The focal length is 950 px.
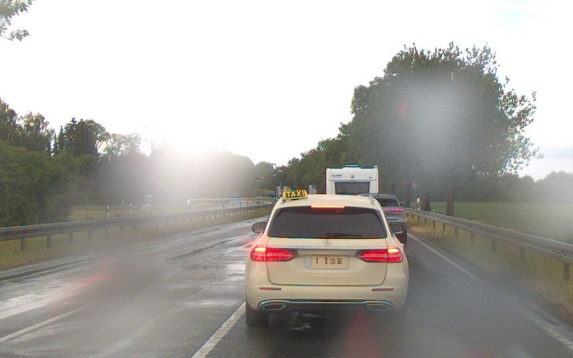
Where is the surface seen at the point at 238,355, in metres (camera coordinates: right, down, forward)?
(-0.46, 1.64, 9.37)

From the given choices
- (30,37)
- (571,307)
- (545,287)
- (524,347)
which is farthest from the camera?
(30,37)

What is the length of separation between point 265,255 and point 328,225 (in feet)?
2.40

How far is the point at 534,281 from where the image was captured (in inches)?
606

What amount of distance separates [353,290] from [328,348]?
93cm

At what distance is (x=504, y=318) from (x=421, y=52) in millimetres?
54805

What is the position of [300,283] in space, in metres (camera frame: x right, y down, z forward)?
(0.15, 1.03, 9.89)

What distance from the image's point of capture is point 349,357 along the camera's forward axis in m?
9.20

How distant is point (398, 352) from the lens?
961 cm

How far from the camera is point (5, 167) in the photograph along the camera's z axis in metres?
58.1

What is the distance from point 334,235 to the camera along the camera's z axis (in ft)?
32.4

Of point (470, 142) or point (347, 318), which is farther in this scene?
point (470, 142)

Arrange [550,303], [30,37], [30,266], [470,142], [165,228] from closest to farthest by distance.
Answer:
[550,303], [30,266], [30,37], [165,228], [470,142]

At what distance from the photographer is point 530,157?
6156 cm

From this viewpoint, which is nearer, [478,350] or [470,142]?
[478,350]

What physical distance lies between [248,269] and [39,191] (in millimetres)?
53092

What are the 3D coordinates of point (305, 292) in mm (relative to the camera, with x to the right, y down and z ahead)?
(199, 1116, 9826)

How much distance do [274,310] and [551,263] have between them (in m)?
10.8

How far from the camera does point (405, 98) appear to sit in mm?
61893

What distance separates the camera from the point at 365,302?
975 cm

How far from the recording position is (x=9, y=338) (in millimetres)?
10386

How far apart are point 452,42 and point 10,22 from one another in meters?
40.3

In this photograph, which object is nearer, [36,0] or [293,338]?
[293,338]
